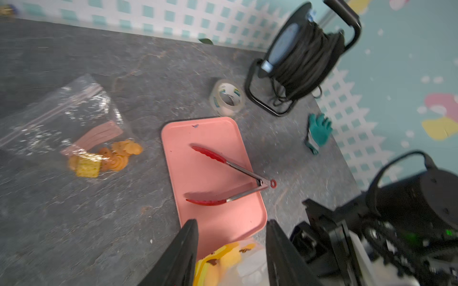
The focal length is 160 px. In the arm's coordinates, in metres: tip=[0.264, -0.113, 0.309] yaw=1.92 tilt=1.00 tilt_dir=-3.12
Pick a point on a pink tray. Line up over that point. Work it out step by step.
Pink tray: pixel (228, 222)
Spot straight below the gripper: (168, 224)
Gap right in the picture ≈ 0.138 m
Gap up in the picture ≈ 0.002 m
Picture right, in the arm's axes = (cos(yaw), sin(yaw)) = (cos(1.92), sin(1.92)) = (-0.342, 0.940)
Picture up, in the arm's axes = (-sin(yaw), cos(yaw)) = (-0.940, -0.342)
Move = gap right × picture right + gap up × picture up = 0.138 × (-0.342, 0.940) + 0.002 × (-0.940, -0.342) = (-0.049, 0.129) m
Goal = tip + move = (0.264, -0.113) + (-0.049, 0.129) = (0.215, 0.016) m
Distance to move = √((-0.049)² + 0.129²) = 0.138 m
Lined up to begin with (within 0.02 m)? 0.138 ≥ 0.02, so no
